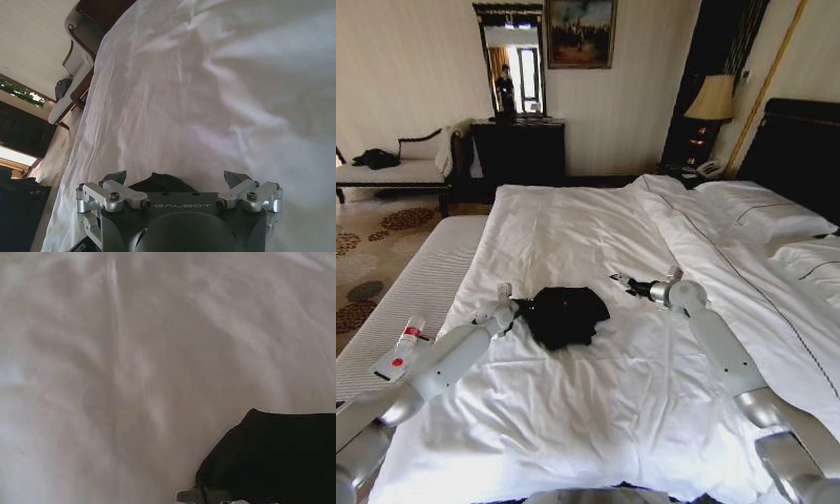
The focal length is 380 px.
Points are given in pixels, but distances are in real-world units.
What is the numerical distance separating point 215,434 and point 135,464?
0.060 metres

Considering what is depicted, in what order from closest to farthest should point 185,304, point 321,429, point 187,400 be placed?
point 321,429 < point 187,400 < point 185,304

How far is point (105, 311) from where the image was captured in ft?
1.041

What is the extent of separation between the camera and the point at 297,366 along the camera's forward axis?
1.108 ft

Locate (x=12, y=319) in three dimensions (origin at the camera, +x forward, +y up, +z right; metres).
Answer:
(0.285, 0.043, -0.114)

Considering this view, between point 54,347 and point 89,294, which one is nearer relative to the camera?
point 54,347

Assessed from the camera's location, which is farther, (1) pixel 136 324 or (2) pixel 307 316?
(2) pixel 307 316

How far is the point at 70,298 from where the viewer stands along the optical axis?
326 millimetres

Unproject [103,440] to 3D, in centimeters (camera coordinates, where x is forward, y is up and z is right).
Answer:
(21.4, -3.6, -3.7)

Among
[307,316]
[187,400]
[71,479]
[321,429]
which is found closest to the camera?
[71,479]

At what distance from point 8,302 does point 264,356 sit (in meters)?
0.217

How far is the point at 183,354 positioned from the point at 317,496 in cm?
15.1

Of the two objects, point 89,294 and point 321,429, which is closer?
point 321,429

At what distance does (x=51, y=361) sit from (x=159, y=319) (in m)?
0.112

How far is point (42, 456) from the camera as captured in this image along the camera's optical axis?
0.200m

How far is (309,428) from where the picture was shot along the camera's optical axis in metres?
0.217

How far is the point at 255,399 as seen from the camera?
28.6 centimetres

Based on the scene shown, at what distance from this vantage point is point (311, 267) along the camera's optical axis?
556mm

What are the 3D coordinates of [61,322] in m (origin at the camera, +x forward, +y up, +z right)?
(0.292, 0.042, -0.080)

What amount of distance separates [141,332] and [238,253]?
0.293 meters

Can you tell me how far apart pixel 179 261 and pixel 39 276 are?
174 mm

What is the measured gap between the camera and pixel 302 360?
1.137 feet

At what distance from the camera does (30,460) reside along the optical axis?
0.650ft
